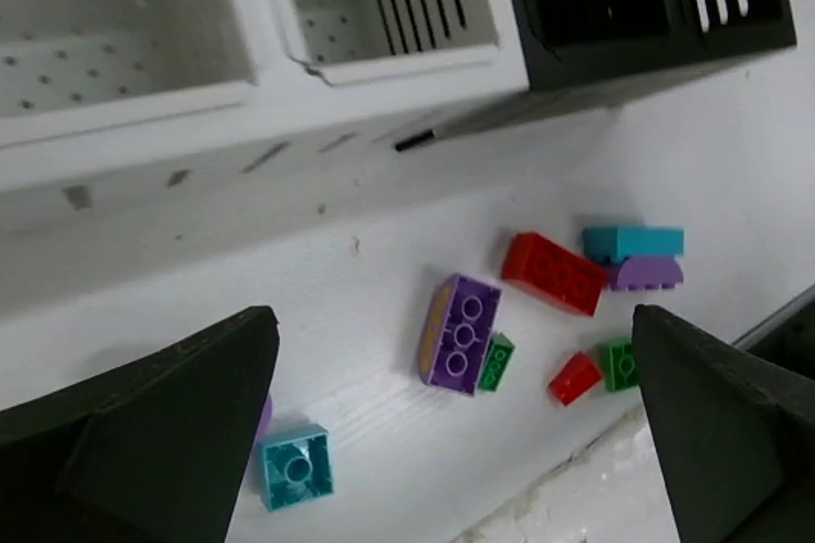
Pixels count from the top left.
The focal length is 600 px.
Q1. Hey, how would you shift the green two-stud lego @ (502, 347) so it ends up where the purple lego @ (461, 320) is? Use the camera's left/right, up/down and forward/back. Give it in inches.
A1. 1.0 inches left / 0.7 inches up / 0.8 inches back

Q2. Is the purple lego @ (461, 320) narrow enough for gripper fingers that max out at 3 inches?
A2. yes

